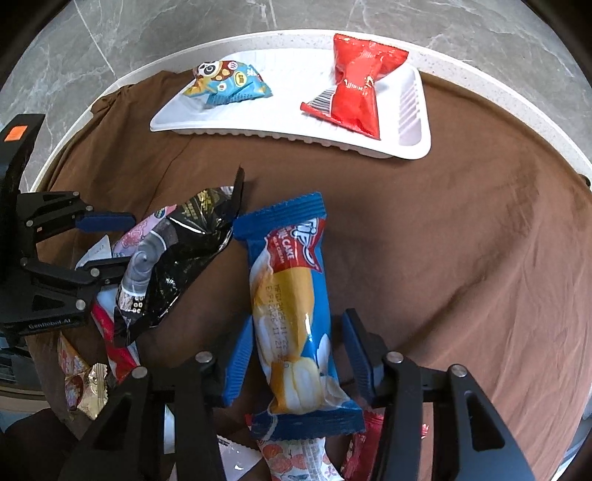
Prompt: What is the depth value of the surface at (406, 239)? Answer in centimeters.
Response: 13.6 centimeters

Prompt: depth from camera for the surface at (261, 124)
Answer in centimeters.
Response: 14.7 centimeters

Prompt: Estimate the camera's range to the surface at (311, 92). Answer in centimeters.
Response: 20.1 centimeters

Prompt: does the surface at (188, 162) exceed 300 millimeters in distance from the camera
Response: no

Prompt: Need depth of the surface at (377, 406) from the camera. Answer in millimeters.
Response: 65 millimeters

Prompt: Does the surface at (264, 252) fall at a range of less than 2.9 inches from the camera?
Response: no

